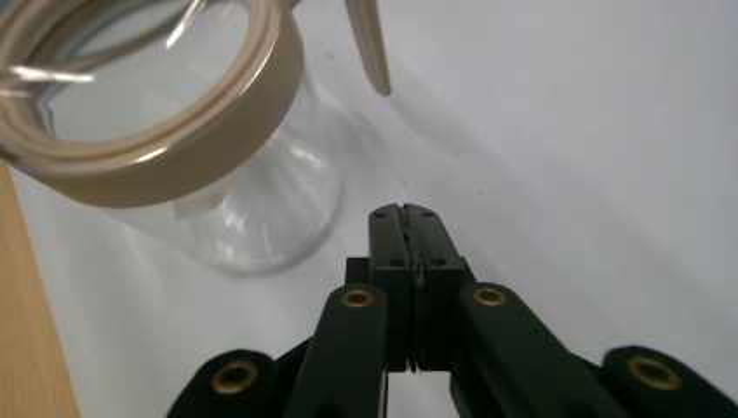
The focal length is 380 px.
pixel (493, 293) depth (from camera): 7.0 cm
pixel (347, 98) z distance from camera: 19.2 cm
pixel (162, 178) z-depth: 8.2 cm
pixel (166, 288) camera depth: 16.2 cm
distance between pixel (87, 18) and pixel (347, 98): 11.1 cm
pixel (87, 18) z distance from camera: 10.3 cm
